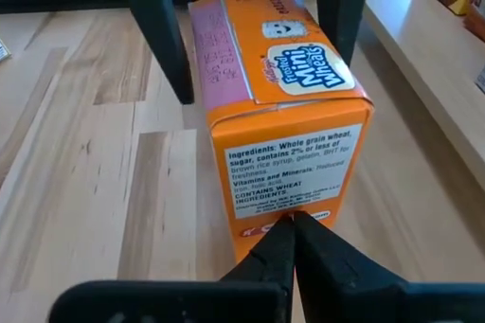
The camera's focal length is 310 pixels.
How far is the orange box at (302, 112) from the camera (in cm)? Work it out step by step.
Physical size ≈ 4.2 cm
Opposite edges: (210, 132), (367, 99)
Size in pixels = sqrt((367 - 210)^2 + (132 - 99)^2) = 160 px
Depth = focal length * physical size / size in pixels = 310 * 4.2 / 160 = 8.1 cm
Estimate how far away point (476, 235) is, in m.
0.19
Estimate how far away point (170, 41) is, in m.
0.10
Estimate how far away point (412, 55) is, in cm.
22.8
